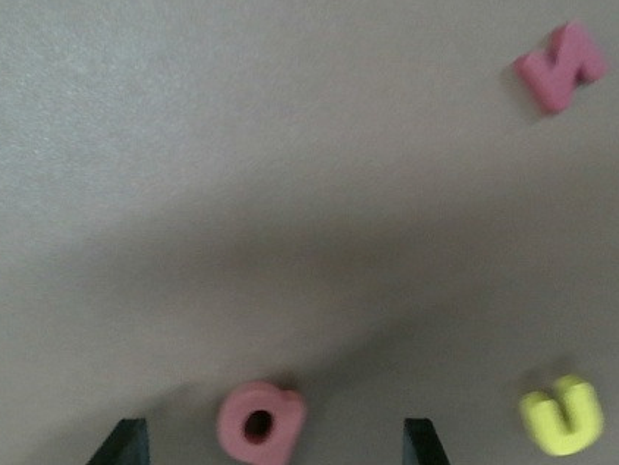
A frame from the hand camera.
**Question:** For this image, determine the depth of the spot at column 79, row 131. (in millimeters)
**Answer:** Somewhere near 171 millimeters.

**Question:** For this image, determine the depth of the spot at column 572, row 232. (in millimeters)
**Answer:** Somewhere near 204 millimeters.

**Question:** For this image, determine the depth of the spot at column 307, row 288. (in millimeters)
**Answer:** Somewhere near 188 millimeters.

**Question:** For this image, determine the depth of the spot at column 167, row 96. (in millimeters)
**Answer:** Somewhere near 174 millimeters.

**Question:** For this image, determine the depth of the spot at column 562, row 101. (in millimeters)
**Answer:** Somewhere near 190 millimeters.

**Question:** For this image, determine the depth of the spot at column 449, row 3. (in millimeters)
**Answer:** Somewhere near 186 millimeters.

